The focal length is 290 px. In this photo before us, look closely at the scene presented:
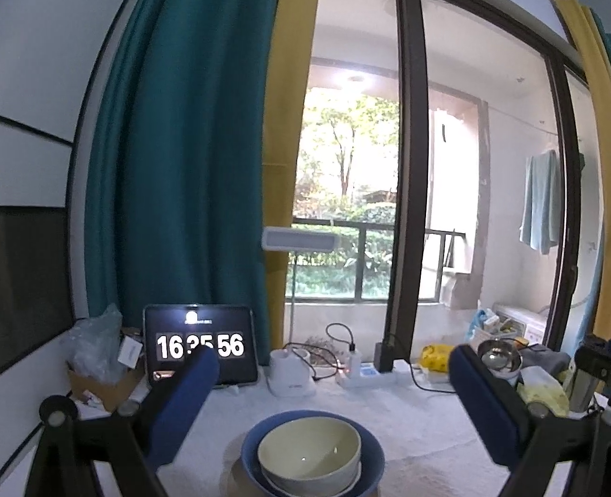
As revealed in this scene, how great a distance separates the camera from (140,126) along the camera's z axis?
0.527 meters

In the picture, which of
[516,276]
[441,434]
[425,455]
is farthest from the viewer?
[516,276]

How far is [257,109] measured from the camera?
0.530m

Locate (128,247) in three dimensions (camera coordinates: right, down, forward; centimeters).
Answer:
(-40.5, -0.8, 57.6)

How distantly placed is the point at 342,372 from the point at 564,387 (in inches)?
20.87

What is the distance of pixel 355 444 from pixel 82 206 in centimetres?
69.2

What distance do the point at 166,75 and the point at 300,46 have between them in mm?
312

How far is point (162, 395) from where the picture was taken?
7.5cm

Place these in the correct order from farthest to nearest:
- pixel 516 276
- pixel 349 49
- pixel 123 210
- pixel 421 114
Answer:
pixel 516 276 → pixel 349 49 → pixel 421 114 → pixel 123 210

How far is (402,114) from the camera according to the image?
76.9 cm

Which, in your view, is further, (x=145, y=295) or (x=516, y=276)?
(x=516, y=276)

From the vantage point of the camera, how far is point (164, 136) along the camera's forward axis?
548 millimetres

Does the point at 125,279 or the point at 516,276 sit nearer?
the point at 125,279

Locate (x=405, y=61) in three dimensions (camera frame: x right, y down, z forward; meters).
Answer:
(0.297, -0.593, 0.737)

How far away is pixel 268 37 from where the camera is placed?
506 millimetres

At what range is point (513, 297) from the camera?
2.169m

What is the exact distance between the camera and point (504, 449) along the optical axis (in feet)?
0.182

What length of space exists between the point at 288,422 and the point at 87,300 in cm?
51.3

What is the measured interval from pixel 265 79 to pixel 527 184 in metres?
2.052

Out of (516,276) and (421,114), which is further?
(516,276)

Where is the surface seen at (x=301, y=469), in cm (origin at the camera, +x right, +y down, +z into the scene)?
(-1.1, 26.8, 28.2)

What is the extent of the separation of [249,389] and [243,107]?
0.586 metres

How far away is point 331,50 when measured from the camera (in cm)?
87.6
